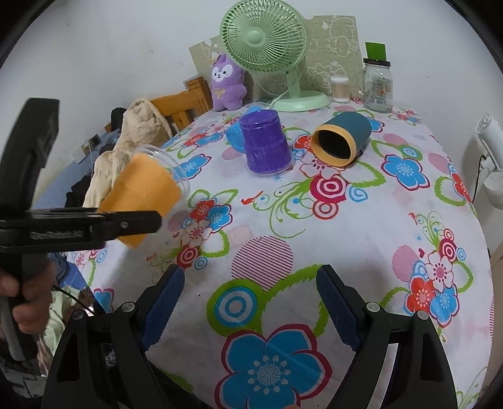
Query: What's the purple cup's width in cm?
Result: about 5.8 cm
